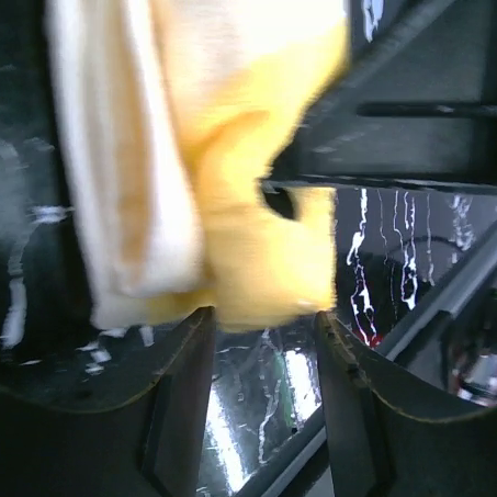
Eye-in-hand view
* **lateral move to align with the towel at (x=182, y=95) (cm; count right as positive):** -2
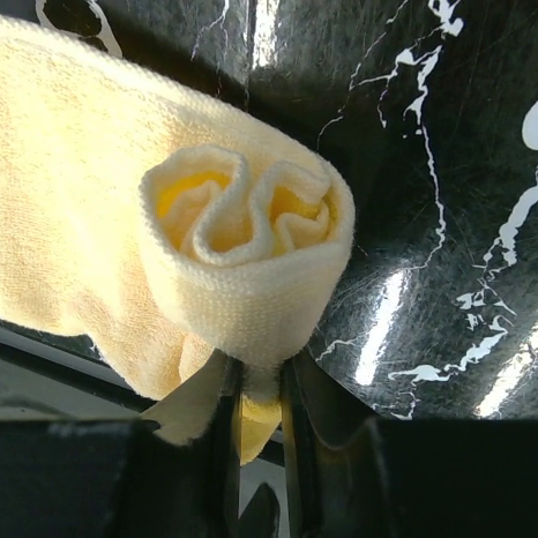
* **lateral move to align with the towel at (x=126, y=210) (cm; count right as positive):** -4
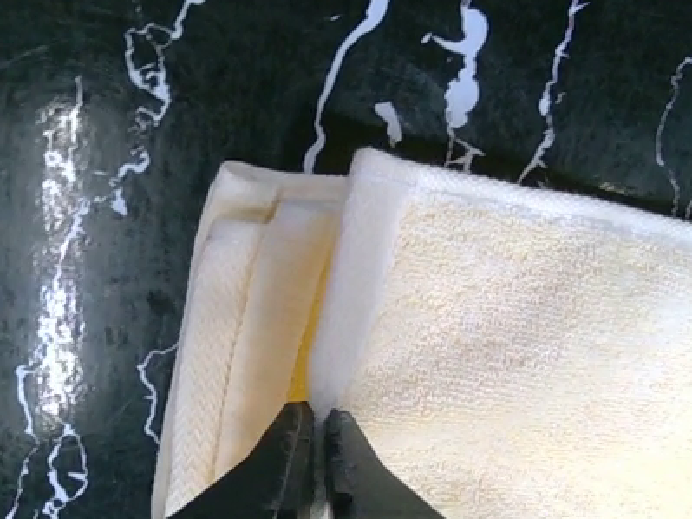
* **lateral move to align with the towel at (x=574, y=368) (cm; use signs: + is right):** 7
